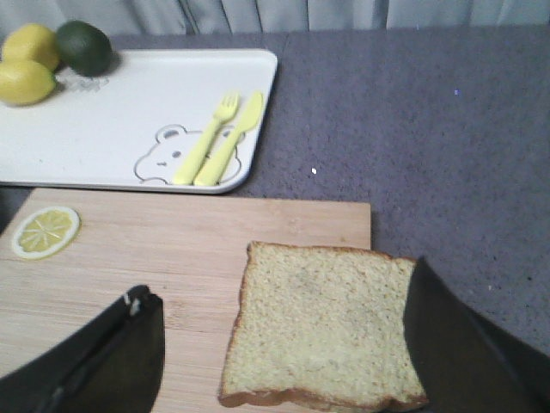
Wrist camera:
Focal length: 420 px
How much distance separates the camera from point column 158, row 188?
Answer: Roughly 41.1 cm
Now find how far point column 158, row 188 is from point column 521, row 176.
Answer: Roughly 34.2 cm
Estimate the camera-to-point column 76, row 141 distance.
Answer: Roughly 49.3 cm
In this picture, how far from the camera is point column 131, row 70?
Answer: Roughly 59.1 cm
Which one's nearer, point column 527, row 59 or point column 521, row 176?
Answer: Point column 521, row 176
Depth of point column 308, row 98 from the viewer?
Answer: Roughly 51.3 cm
